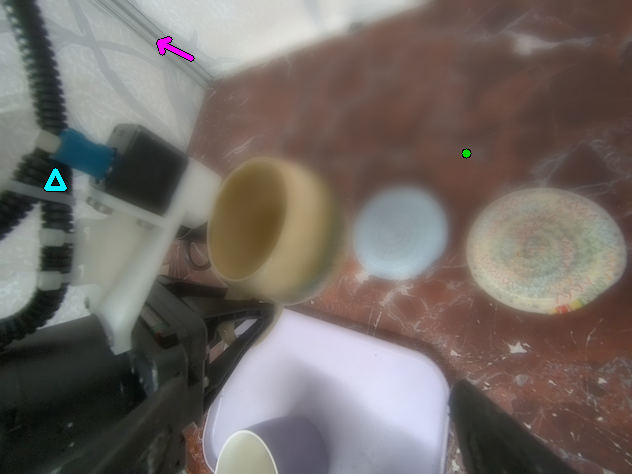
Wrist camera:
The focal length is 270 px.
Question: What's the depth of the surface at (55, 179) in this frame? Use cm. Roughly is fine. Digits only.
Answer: 10

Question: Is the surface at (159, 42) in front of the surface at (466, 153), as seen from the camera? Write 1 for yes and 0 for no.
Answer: 0

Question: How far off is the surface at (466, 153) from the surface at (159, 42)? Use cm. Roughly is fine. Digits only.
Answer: 72

